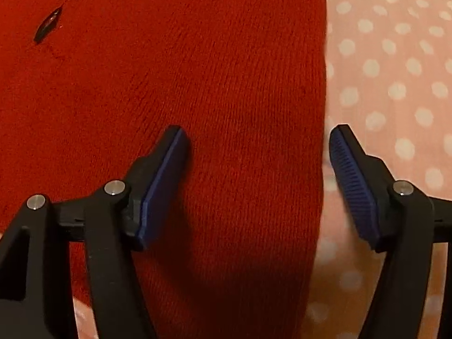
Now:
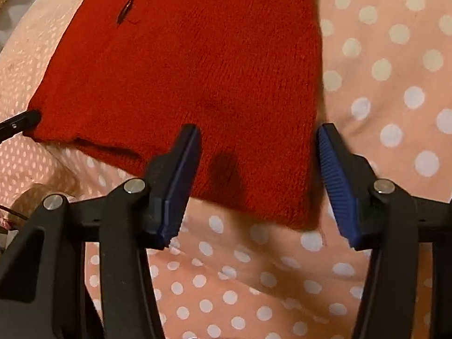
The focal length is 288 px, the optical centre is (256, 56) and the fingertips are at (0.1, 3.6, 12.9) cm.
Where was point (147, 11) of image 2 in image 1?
[76, 42]
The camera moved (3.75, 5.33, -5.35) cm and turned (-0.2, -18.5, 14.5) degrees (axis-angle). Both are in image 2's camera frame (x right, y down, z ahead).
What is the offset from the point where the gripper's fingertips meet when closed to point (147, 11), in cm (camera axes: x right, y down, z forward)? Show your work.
In image 1: (76, 42)
Lens distortion: too large to triangulate
Depth ≈ 23.7 cm
Right of the camera ≈ -9.5 cm
Down from the camera ≈ -3.9 cm
From the fingertips = (right, down, depth) - fingertips = (-9.5, -3.9, 23.7) - (0.1, 3.6, 12.9) = (-9.6, -7.5, 10.8) cm
Between the fingers? no
